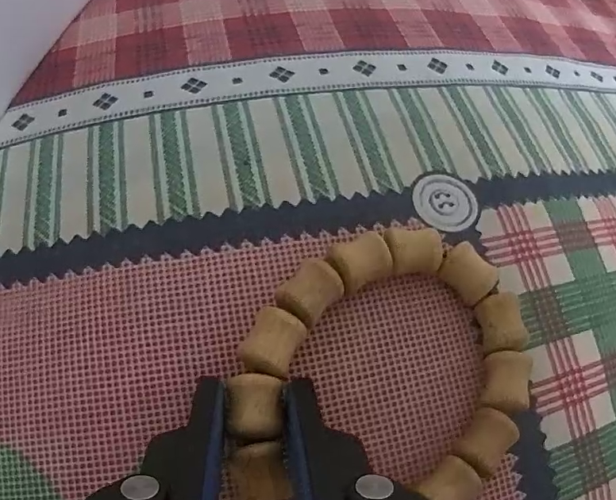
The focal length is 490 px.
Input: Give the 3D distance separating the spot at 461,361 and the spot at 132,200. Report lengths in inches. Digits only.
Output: 4.3
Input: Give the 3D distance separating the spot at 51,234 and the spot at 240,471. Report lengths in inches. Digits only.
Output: 3.6
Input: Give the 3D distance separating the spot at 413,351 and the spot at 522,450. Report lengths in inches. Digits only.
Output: 1.7
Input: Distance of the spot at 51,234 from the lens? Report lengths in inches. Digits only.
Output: 5.4
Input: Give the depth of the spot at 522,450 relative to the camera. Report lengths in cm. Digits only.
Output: 12.3
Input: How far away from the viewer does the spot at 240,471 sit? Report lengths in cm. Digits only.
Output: 10.8
